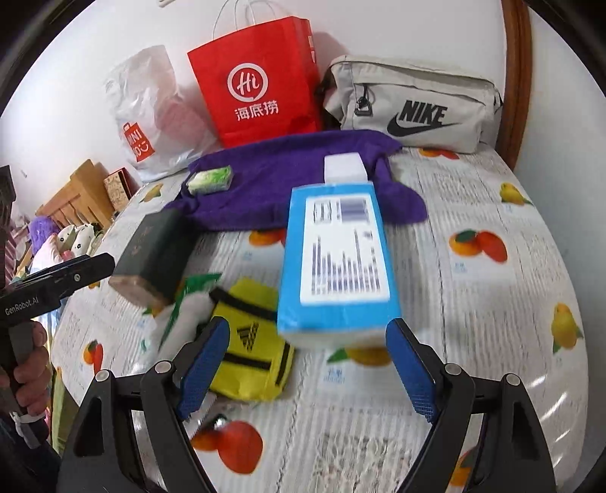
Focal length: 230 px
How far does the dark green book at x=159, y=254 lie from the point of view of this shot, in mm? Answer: Around 233 millimetres.
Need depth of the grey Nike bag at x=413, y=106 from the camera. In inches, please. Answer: 12.5 inches or so.
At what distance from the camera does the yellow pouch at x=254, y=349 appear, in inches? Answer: 7.3 inches or so.
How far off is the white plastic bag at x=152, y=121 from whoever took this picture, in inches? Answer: Maybe 13.3 inches.
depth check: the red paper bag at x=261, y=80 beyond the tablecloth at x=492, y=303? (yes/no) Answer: yes
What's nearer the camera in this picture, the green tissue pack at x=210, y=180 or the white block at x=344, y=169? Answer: That would be the white block.
